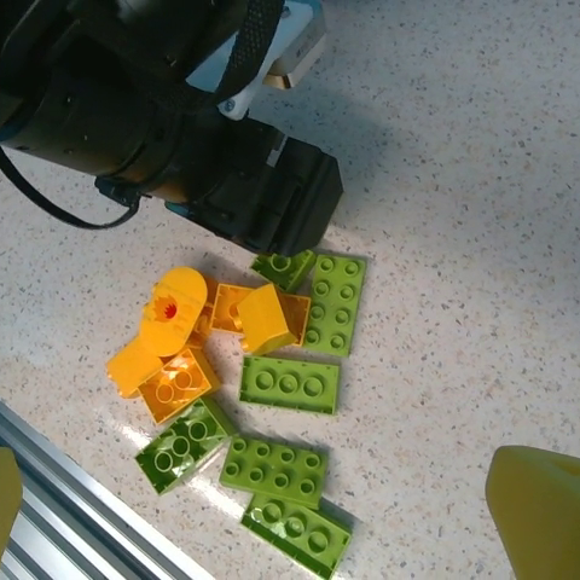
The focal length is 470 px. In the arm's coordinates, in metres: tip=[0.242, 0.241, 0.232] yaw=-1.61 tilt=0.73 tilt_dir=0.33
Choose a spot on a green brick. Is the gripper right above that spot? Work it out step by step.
Green brick: pixel (297, 386)
Going straight down, the gripper lands at: (357, 417)
Offset right in the image ≈ -0.035 m
Offset up in the image ≈ 0.020 m
Image right, in the arm's axes = (cos(yaw), sin(yaw)) = (cos(-1.61), sin(-1.61)) = (-0.039, -0.999)
Image up, in the arm's axes = (-sin(yaw), cos(yaw)) = (0.999, -0.039)
Move = offset right × image right + offset up × image up = -0.035 × (-0.039, -0.999) + 0.020 × (0.999, -0.039) = (0.021, 0.034) m
Goal = tip + move = (0.242, 0.241) + (0.021, 0.034) = (0.263, 0.275) m
Length of the move = √(0.021² + 0.034²) = 0.040 m
Lined up (within 0.02 m)? 0.040 ≥ 0.02, so no
